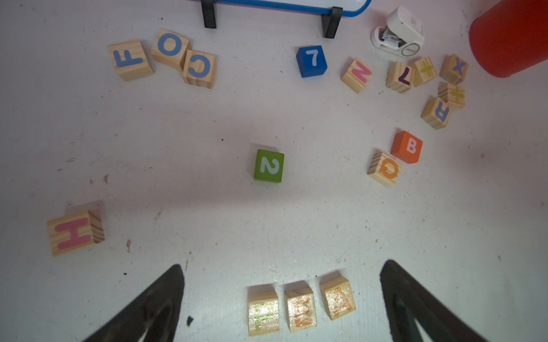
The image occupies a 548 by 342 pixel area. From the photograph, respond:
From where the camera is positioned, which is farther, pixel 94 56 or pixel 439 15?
pixel 439 15

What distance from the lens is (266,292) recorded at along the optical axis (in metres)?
0.200

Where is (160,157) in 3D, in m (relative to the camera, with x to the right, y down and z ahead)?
(-0.118, -0.011, 0.198)

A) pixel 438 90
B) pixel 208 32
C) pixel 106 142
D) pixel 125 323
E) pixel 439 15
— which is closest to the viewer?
pixel 125 323

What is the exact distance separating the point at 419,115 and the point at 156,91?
1.117 feet

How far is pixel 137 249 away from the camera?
0.183m

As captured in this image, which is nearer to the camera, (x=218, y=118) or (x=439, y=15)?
(x=218, y=118)

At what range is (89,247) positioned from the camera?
0.176 m

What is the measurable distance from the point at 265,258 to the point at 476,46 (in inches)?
17.43

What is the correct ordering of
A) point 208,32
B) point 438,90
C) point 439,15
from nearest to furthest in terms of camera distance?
point 208,32 → point 438,90 → point 439,15

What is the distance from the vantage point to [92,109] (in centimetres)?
19.1

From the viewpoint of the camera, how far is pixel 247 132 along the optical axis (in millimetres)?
219

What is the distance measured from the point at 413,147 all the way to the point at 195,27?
300 mm

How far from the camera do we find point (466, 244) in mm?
258

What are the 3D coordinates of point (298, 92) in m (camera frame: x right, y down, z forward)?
(0.031, -0.088, 0.239)

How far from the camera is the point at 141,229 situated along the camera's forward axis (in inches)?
7.31

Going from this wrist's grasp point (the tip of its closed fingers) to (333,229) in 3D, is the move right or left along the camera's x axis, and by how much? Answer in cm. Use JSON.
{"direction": "right", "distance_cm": 6.9}

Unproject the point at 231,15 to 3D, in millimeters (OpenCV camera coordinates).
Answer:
(-52, -175, 234)

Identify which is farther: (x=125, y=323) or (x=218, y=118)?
(x=218, y=118)

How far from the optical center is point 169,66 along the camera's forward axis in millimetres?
209

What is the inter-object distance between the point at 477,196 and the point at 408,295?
1.015 ft

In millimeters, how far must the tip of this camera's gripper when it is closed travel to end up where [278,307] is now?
121

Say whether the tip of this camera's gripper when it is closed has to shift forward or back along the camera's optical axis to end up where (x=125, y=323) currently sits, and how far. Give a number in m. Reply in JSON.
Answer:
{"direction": "back", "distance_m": 0.033}

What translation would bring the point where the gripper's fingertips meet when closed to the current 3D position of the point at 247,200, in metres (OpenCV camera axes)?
(-0.029, -0.017, 0.114)

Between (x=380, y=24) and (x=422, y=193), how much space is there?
0.234 m

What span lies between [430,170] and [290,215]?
0.208 meters

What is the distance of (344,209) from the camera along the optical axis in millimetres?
230
